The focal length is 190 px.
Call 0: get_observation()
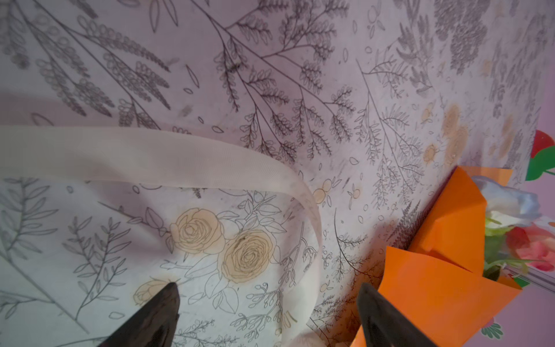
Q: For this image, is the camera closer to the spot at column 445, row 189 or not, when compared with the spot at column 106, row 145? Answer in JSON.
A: {"answer": false}
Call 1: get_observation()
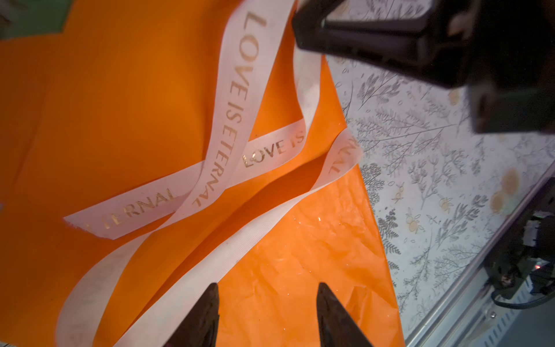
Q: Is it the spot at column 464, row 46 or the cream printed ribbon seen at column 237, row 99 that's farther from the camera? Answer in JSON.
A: {"answer": "cream printed ribbon seen at column 237, row 99"}
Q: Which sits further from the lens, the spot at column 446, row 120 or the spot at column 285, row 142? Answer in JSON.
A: {"answer": "spot at column 446, row 120"}
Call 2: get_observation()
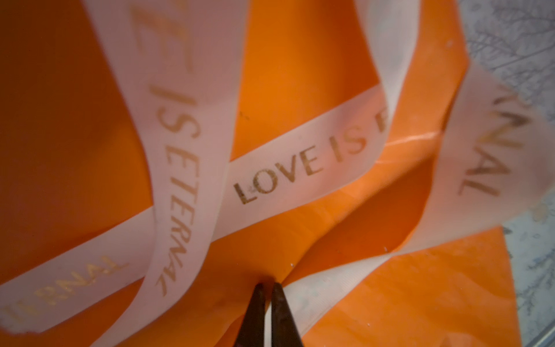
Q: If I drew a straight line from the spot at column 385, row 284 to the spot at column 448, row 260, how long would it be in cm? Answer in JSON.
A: {"answer_cm": 3.1}
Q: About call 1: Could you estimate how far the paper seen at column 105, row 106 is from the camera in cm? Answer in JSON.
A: {"answer_cm": 11.6}
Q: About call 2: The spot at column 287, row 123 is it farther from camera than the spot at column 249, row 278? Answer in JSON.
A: {"answer": false}
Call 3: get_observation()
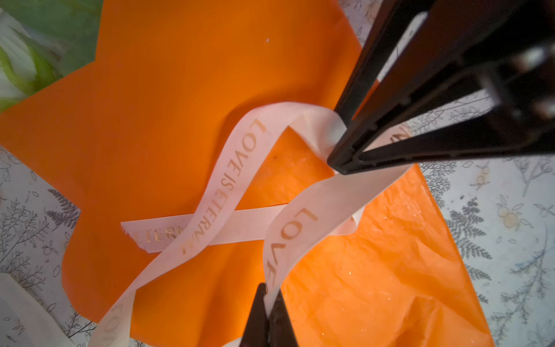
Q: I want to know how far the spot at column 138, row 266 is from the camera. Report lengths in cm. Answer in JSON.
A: {"answer_cm": 15.0}
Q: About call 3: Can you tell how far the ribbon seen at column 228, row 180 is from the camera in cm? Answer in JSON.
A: {"answer_cm": 12.8}
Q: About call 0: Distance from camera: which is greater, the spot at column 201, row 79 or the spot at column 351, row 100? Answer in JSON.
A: {"answer": "spot at column 351, row 100"}
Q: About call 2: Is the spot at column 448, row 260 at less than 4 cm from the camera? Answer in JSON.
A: {"answer": false}
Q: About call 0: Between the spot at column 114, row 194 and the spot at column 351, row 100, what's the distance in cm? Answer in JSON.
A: {"answer_cm": 14.7}
